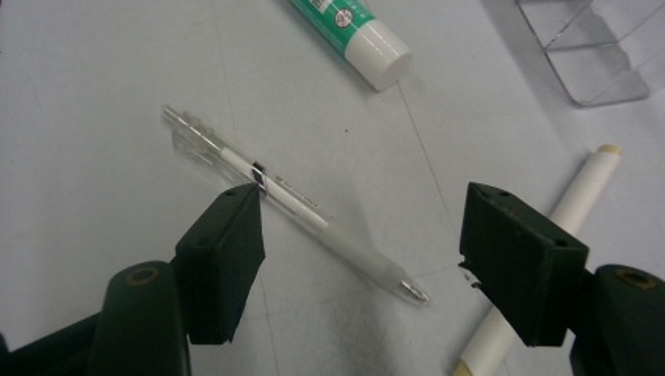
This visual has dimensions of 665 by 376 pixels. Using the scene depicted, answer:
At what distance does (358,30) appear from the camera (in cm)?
17.0

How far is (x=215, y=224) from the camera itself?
75 mm

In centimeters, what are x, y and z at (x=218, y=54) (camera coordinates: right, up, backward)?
(-6.2, 7.3, -18.5)

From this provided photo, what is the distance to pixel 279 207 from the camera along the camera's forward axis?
0.153 m

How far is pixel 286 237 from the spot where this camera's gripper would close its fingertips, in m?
0.052

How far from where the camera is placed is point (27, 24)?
0.178 m

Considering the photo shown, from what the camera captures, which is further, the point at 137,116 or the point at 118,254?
the point at 137,116

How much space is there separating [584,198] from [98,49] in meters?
0.259

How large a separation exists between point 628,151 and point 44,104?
30.8 cm

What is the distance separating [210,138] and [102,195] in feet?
0.174

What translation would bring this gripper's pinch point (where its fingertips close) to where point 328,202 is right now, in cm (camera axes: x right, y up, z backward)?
(-1.0, -0.1, -4.9)

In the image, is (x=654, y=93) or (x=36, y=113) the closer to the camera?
(x=36, y=113)

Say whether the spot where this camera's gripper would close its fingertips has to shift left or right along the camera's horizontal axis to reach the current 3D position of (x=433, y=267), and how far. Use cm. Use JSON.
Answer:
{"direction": "right", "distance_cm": 3.8}

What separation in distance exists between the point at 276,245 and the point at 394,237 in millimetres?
54

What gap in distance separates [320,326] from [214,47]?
15.4 centimetres

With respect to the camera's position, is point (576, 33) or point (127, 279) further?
point (576, 33)

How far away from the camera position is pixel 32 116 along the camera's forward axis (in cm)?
16.0

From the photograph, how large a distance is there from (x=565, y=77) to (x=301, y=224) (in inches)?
7.22

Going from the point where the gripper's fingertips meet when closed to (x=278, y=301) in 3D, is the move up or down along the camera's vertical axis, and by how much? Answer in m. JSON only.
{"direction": "down", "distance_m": 0.041}

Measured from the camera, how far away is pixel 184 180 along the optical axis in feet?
0.515

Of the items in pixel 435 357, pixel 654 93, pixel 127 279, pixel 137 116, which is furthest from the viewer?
pixel 654 93

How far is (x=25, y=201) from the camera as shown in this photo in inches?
5.73

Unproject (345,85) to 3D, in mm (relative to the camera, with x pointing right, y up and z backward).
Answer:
(8, 56, -186)

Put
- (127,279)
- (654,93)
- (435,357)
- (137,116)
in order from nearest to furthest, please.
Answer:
(127,279), (435,357), (137,116), (654,93)

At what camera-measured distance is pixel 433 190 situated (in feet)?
0.556

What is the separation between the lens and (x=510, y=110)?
0.192m

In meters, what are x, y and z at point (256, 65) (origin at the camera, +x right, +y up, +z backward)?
(-0.041, 0.067, -0.185)
